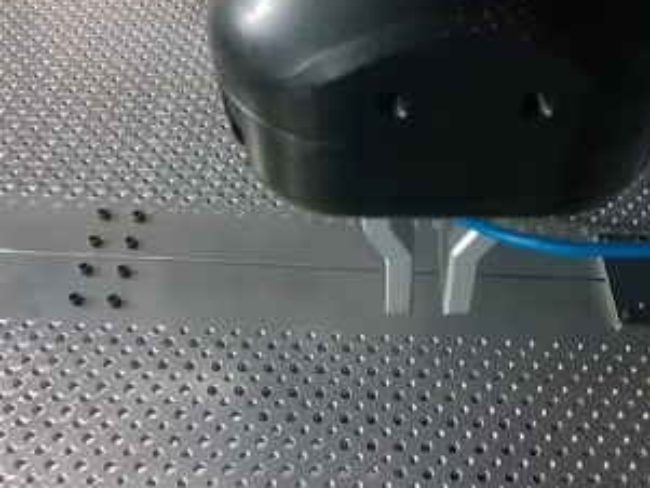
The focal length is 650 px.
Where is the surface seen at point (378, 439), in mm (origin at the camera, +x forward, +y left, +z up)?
(473, -39, -143)

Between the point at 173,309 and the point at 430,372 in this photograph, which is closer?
the point at 430,372

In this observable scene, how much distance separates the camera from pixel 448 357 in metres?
0.516

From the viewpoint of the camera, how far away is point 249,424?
1.576ft

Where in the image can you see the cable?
[614, 247]

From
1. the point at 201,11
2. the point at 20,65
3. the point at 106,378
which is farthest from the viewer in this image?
the point at 201,11

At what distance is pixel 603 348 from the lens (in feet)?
1.715

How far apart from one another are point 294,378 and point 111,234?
21.4cm

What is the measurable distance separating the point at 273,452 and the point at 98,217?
272mm

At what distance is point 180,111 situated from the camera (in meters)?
0.691

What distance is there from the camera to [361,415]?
1.590 feet

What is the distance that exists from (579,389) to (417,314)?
14.1 centimetres

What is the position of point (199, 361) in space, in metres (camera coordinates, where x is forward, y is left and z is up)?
(0.512, 0.096, -0.091)

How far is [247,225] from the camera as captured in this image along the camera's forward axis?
59.9 cm

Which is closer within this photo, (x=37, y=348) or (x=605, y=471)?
(x=605, y=471)

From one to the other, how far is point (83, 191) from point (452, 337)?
0.358 metres

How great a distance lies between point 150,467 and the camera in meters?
0.461

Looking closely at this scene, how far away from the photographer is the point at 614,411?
1.601 ft
